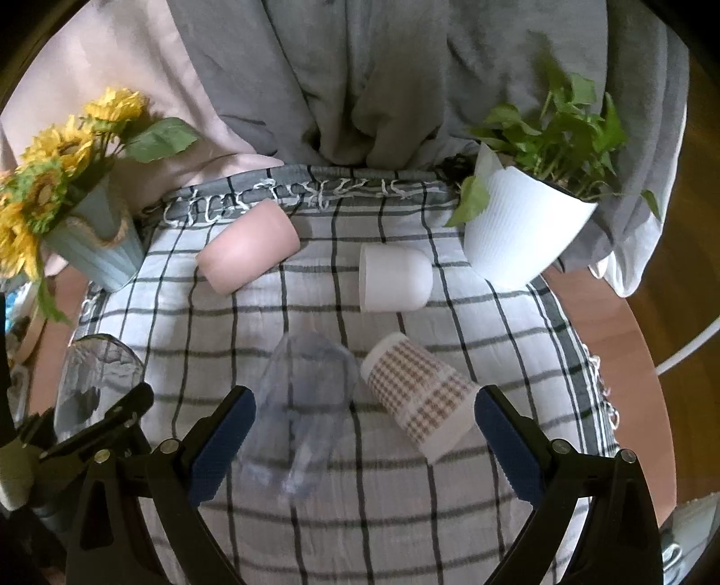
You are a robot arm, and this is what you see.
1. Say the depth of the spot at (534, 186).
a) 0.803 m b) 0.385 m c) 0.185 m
c
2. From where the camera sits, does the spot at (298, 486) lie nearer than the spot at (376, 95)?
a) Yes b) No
a
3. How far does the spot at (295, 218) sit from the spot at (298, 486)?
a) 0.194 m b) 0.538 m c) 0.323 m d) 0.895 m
c
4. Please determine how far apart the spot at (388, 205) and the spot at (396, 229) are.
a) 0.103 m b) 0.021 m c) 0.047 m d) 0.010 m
c
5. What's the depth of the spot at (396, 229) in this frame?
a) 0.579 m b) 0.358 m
b
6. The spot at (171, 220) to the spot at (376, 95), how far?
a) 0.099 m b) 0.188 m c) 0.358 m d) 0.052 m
c
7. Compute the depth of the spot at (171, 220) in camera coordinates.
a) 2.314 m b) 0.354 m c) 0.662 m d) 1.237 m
b
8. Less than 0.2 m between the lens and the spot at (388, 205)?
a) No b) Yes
a
